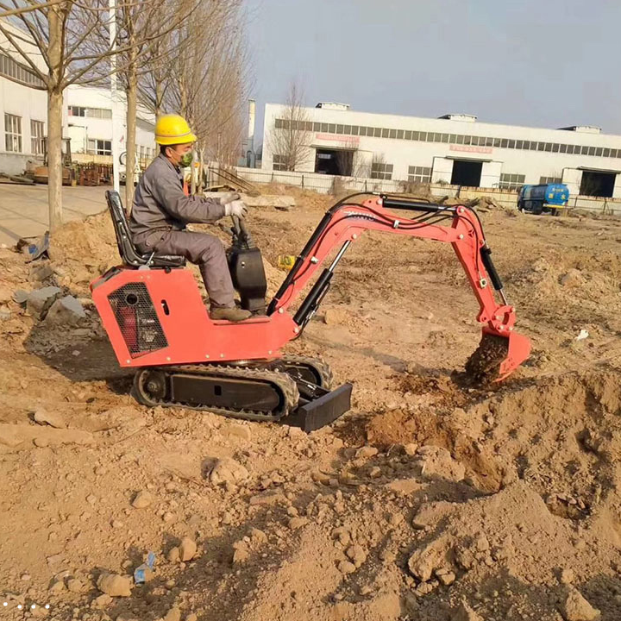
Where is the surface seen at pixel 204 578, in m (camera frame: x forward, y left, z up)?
(3.01, 0.54, -1.37)

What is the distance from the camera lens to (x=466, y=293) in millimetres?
10866

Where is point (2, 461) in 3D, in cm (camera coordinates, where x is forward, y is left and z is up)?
(381, 200, -98)

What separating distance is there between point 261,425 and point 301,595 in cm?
219

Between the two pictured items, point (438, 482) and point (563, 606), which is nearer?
point (563, 606)

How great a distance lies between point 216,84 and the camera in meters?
22.5

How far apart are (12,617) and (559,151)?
65.8 m

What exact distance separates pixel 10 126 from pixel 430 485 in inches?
1397

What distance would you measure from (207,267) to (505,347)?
9.72 ft

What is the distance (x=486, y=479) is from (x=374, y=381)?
219 cm

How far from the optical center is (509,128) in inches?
2333

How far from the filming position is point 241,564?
3.05m

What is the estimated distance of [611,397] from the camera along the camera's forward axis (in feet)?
16.0

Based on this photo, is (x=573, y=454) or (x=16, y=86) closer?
(x=573, y=454)

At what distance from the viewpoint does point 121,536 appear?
11.0ft

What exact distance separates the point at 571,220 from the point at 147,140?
124 ft

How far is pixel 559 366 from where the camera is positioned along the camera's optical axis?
6.87 m

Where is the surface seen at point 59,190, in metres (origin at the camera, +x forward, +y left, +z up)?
(10.36, 4.42, 2.12)

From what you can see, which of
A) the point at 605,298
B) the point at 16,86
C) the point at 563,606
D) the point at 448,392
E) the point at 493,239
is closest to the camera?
the point at 563,606

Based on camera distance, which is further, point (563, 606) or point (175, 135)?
point (175, 135)

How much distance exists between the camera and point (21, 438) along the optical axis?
4.18m

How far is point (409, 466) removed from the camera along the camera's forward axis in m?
4.10

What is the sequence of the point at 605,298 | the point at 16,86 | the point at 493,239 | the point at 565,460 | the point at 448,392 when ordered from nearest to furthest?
the point at 565,460, the point at 448,392, the point at 605,298, the point at 493,239, the point at 16,86
